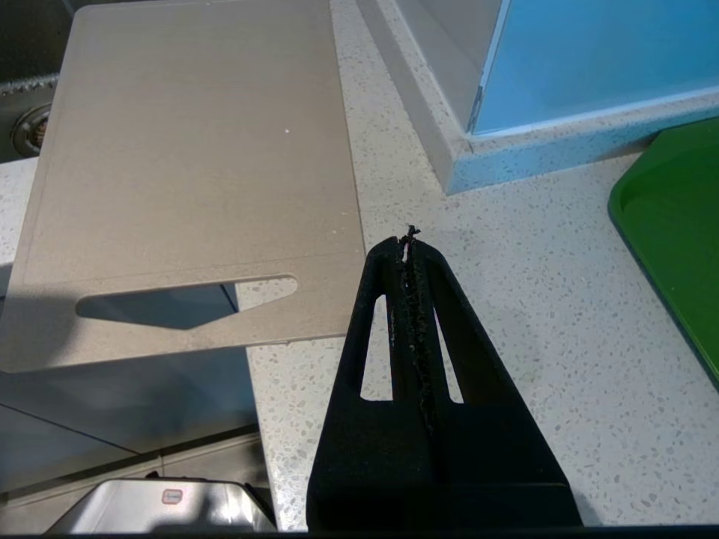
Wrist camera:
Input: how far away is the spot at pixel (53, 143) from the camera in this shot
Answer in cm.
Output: Maybe 40.4 cm.
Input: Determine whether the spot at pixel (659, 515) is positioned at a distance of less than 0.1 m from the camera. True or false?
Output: false
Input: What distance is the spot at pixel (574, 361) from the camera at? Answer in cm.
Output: Somewhere near 31.8 cm.
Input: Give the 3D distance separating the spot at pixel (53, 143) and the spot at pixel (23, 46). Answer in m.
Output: It comes to 0.436 m.
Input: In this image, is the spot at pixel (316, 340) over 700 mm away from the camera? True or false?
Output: false
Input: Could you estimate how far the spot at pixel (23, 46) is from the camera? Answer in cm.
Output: It's roughly 69.8 cm from the lens.
